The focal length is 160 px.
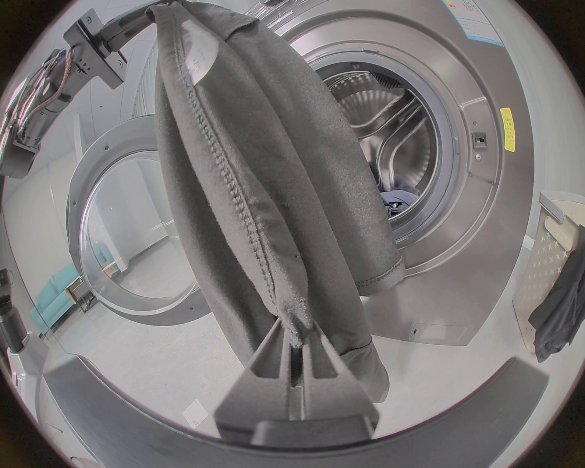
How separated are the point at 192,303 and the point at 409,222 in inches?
16.38

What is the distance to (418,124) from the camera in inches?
12.13

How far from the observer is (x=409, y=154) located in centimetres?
36.6

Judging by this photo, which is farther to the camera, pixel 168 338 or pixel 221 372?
pixel 168 338

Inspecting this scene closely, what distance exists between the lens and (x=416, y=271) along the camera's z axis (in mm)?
222

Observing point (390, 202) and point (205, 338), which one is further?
point (205, 338)

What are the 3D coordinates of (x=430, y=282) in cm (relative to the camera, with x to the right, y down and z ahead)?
(23.5, 8.4, 21.1)

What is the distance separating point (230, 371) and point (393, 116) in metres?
0.87

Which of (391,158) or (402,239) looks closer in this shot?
(402,239)

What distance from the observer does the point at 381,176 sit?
16.76 inches

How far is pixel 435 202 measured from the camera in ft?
0.55

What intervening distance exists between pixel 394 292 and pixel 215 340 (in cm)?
60.5

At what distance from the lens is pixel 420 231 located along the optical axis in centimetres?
19.6

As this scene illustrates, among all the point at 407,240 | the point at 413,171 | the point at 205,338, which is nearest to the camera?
the point at 407,240

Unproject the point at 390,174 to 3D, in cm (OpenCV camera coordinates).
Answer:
(29.4, -17.8, 41.4)

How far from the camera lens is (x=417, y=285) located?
0.23 metres

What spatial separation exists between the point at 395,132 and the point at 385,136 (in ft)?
0.10

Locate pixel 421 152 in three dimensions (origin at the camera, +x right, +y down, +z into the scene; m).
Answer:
(0.370, -0.235, 0.345)

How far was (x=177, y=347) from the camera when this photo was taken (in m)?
0.48

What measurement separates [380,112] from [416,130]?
0.11 m

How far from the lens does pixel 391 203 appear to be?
39.0 centimetres

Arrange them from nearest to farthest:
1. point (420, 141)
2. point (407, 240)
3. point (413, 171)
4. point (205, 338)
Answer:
point (407, 240)
point (420, 141)
point (413, 171)
point (205, 338)

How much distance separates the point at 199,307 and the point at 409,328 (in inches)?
18.04
